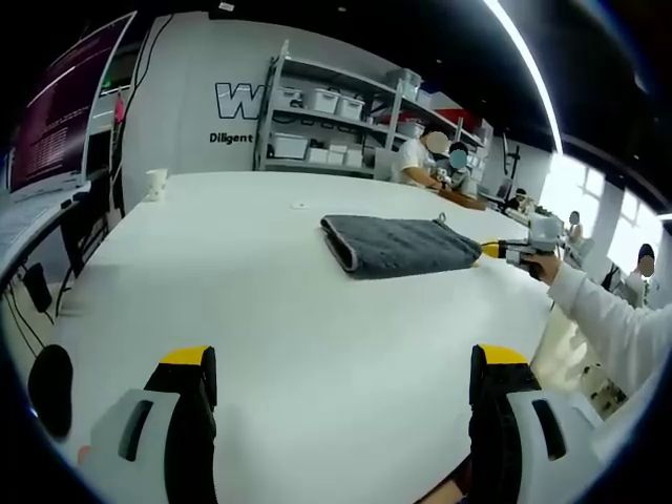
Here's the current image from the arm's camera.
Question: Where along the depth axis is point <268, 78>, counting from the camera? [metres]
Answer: 1.97

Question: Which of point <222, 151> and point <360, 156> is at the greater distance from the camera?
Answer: point <360, 156>

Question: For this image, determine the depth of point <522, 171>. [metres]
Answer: 4.28

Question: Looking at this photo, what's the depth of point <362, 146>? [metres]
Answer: 3.04

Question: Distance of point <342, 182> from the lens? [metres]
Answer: 1.05

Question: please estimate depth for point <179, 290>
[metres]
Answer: 0.21

